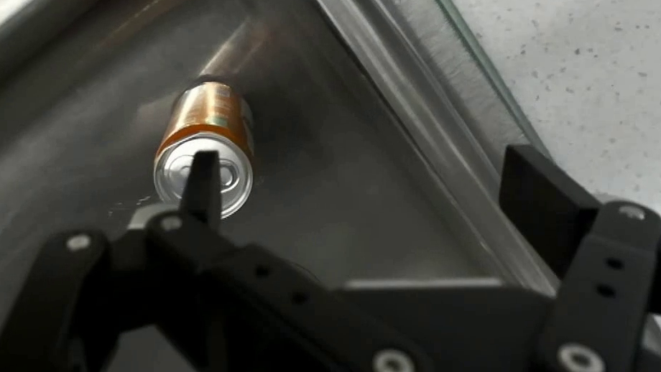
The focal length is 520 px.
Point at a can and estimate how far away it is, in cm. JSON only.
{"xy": [210, 122], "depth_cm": 29.5}
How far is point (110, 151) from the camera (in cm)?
39.1
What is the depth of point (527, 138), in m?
0.27
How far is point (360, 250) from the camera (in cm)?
42.5
